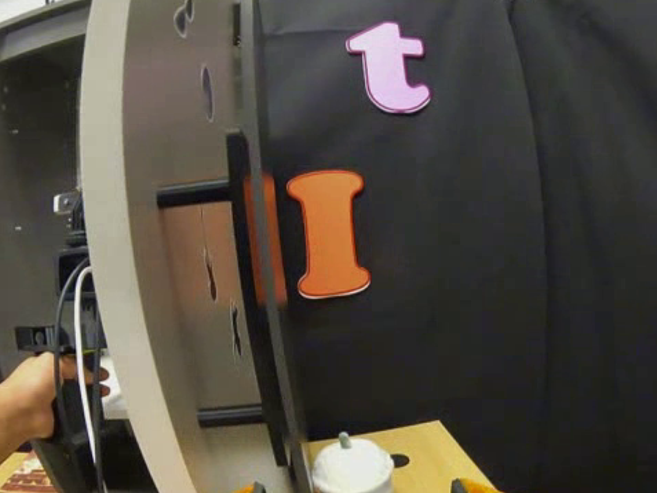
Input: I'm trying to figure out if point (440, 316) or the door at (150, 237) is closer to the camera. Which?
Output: the door at (150, 237)
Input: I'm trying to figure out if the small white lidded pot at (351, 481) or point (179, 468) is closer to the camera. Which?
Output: point (179, 468)
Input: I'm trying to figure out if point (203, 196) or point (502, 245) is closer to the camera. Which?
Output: point (203, 196)
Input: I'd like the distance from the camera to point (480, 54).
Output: 29.4 in
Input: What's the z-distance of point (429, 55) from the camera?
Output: 28.8 in
